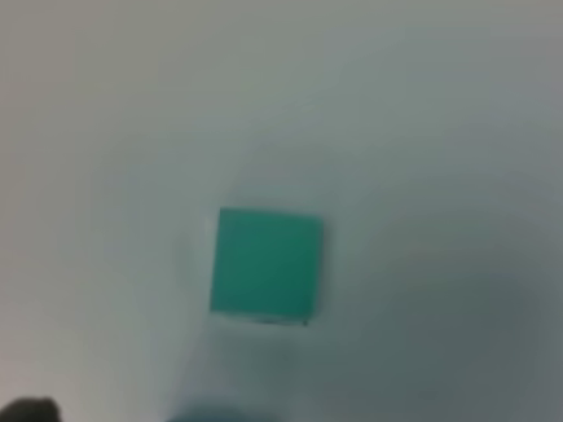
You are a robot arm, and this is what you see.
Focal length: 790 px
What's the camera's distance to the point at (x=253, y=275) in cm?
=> 30.4 cm
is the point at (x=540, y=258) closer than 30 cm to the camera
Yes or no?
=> no
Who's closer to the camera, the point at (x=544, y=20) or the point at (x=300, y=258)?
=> the point at (x=300, y=258)
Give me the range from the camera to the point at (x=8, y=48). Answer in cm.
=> 35.3 cm
